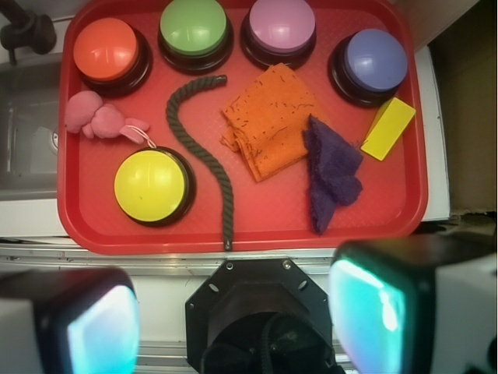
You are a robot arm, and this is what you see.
* **length of the yellow wedge block:** 0.069 metres
* **the yellow wedge block_width:** 0.034 metres
* **camera depth of the orange cloth:** 0.267 metres
* **camera-to-yellow wedge block distance:** 0.279 metres
